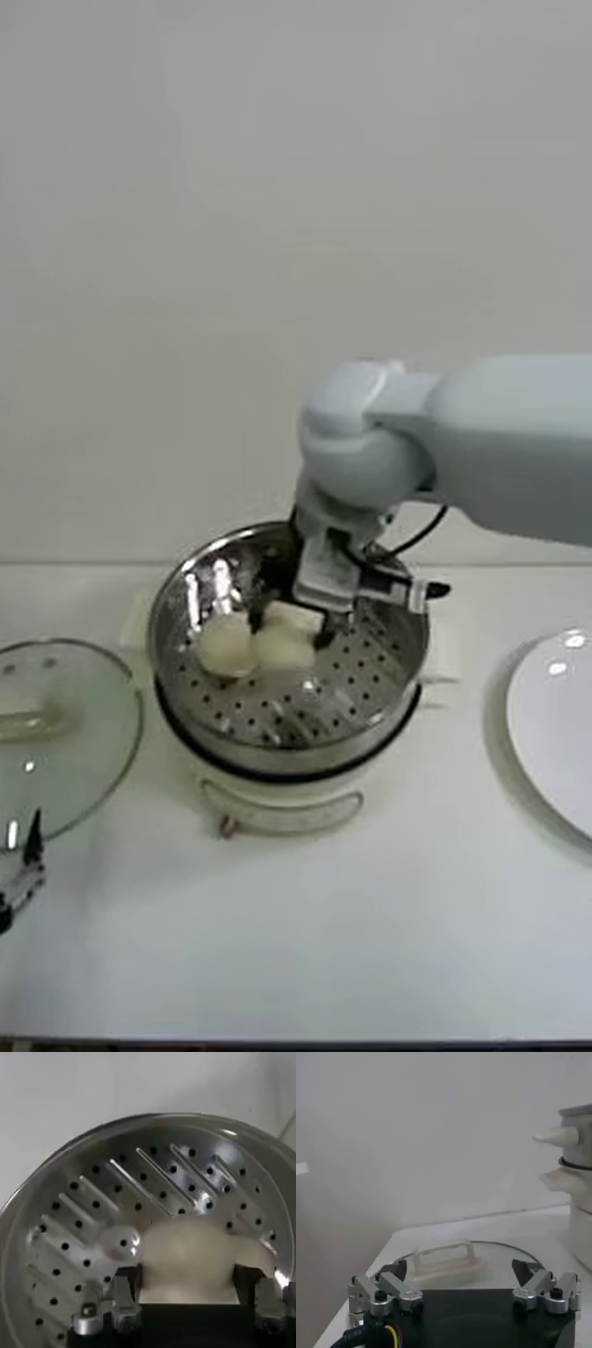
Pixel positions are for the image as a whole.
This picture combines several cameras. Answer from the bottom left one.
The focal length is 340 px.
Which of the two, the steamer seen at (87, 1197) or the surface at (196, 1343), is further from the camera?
Farther: the steamer seen at (87, 1197)
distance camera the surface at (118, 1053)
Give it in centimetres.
Close to 41.0 cm.
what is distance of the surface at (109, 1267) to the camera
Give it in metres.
Looks like 0.308 m.
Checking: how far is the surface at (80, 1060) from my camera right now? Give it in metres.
Roughly 0.405 m from the viewpoint.
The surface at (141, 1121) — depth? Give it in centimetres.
That's 22.3 cm.
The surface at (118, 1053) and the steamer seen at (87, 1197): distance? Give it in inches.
About 8.4 in apart.
